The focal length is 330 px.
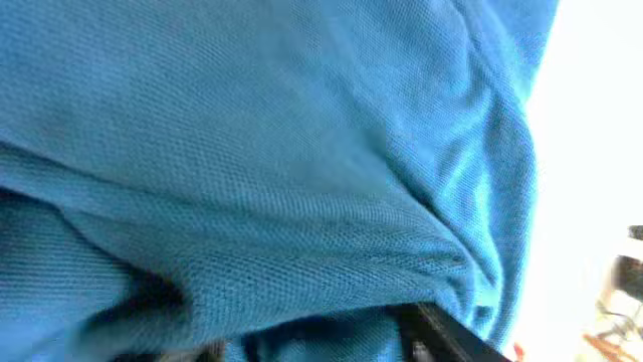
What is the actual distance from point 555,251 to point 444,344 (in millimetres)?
170

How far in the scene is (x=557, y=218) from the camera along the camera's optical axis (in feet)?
0.61

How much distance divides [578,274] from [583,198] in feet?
0.15

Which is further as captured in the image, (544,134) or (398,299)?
(544,134)

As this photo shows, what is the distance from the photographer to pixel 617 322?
216 mm

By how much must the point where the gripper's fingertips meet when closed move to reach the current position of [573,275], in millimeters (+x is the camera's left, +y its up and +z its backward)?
(-156, -23, -102)

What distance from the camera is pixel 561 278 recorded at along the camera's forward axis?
194 mm

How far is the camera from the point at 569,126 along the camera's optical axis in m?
0.18

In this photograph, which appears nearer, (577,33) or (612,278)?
(577,33)

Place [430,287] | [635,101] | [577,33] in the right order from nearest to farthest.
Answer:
[430,287], [577,33], [635,101]

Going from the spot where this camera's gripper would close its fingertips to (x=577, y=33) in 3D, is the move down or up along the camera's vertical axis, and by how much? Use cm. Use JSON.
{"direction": "up", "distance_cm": 11.5}

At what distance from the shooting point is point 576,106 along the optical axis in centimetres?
18.2

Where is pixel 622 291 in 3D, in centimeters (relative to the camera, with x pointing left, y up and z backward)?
(-20.1, -7.4, -21.4)

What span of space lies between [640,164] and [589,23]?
0.322ft

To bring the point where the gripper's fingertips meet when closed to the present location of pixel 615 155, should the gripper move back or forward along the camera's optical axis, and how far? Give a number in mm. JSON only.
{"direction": "forward", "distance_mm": 102}

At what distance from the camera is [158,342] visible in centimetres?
6.0

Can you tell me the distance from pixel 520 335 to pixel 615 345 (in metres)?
0.09

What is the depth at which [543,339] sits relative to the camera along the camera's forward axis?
195 mm

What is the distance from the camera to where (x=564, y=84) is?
17.7 cm

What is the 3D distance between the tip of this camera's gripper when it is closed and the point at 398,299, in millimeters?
26

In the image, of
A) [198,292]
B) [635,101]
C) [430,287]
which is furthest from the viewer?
[635,101]

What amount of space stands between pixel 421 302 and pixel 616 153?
20.1 centimetres

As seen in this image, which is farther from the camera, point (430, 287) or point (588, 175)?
point (588, 175)

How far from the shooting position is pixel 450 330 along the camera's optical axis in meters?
0.07

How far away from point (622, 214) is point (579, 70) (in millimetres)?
99

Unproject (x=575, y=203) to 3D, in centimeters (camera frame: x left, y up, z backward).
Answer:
(-15.2, -1.4, -19.1)

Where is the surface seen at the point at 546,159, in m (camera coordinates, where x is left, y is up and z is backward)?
(-0.126, 0.011, -0.179)
